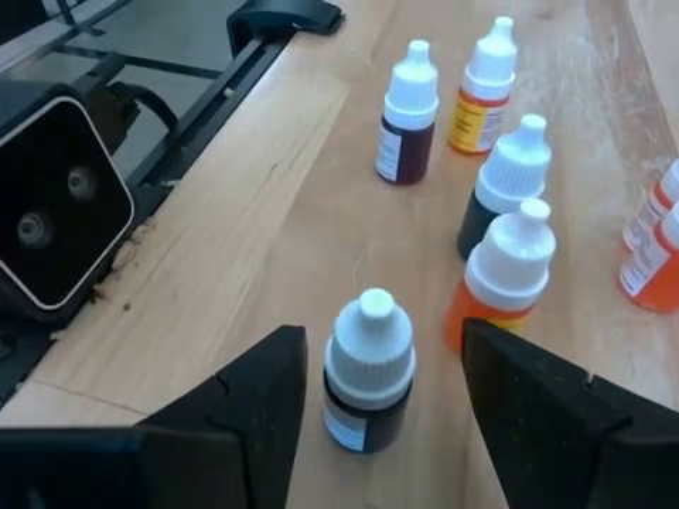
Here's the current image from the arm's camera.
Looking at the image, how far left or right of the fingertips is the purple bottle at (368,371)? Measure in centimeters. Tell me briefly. For the purple bottle at (368,371): 0.6 cm left.
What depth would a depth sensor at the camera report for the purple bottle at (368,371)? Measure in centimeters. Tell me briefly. About 7.9 cm from the camera.
